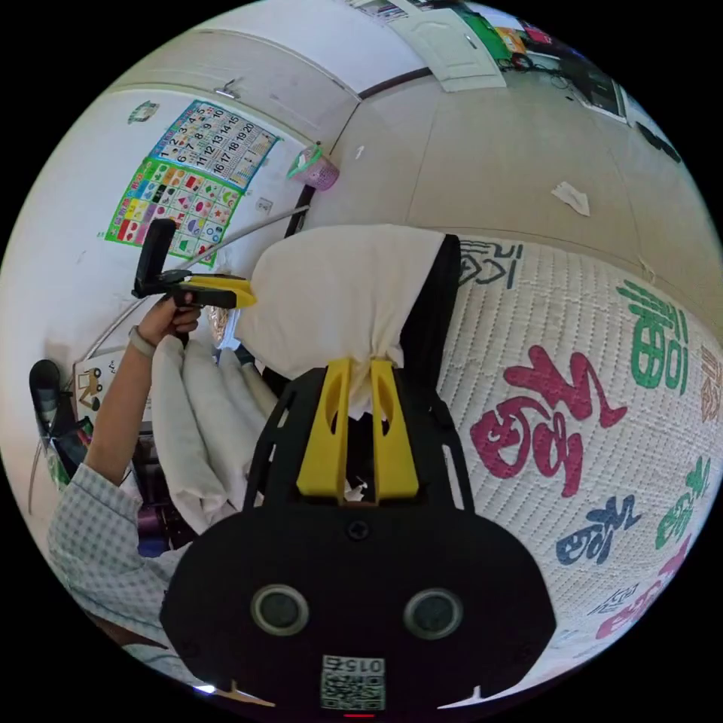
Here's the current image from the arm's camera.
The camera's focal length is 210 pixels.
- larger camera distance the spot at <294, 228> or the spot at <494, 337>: The spot at <294, 228>
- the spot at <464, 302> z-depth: 14.6 centimetres
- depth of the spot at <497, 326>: 13.1 centimetres
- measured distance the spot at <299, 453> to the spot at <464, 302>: 14.9 centimetres
